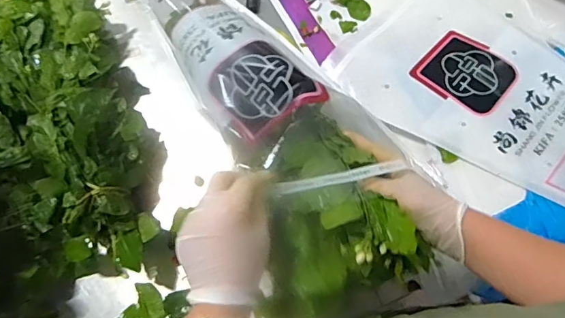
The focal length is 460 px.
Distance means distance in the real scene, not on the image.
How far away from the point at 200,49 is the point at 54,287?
0.378 metres

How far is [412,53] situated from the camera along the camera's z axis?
71.5cm

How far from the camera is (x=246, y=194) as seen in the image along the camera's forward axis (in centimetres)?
41.1

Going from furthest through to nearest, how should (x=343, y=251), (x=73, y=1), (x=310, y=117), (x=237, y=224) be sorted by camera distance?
1. (x=73, y=1)
2. (x=310, y=117)
3. (x=343, y=251)
4. (x=237, y=224)

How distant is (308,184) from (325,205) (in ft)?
0.097

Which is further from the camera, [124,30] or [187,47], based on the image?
[124,30]

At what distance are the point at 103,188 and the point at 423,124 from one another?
0.451m

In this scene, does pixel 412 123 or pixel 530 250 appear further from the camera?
pixel 412 123

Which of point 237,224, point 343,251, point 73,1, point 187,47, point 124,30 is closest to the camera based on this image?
point 237,224

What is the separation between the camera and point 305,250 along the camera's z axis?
0.458m

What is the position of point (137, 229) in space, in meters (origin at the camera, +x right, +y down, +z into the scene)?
(-0.186, 0.092, 0.613)

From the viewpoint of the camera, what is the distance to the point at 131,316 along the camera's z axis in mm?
639

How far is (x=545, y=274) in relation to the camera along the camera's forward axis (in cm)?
39.1

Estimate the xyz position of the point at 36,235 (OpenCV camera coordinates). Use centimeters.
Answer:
(-32.3, 10.0, 63.2)

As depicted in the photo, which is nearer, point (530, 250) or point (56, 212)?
point (530, 250)

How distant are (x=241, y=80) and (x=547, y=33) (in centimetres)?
49.9

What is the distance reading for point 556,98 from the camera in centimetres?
64.1

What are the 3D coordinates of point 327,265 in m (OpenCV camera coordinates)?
(0.044, 0.103, 0.447)

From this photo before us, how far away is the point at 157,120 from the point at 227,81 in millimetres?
247

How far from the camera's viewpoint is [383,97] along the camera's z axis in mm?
684

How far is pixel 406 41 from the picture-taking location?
0.731 metres

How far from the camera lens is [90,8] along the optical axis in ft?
2.380

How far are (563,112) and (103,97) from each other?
0.648 meters
